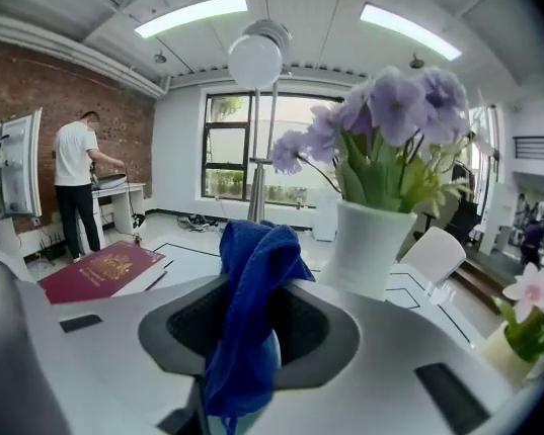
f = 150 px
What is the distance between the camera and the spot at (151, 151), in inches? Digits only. 97.8
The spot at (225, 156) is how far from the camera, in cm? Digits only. 277.8
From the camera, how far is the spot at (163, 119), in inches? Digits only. 90.7
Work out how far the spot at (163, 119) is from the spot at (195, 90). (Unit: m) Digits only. 0.896
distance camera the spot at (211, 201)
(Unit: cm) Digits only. 274.1
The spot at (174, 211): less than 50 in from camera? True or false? false
